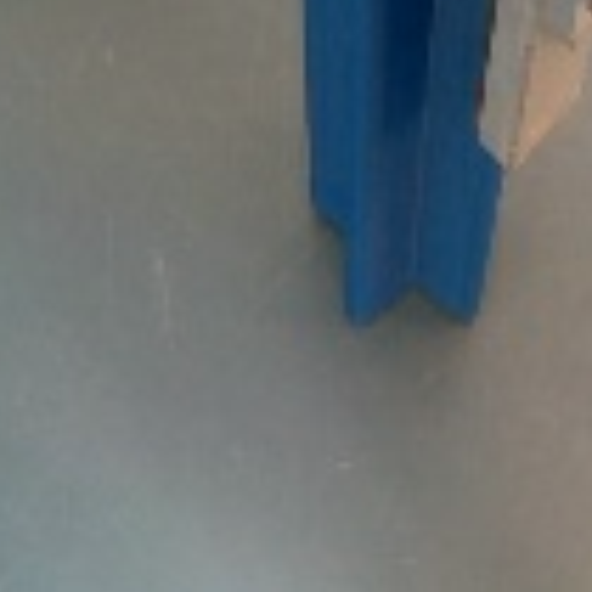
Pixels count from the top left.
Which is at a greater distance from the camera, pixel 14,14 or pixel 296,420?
pixel 14,14
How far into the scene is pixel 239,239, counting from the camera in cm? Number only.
20.3
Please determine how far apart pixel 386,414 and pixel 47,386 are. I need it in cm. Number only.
7.1
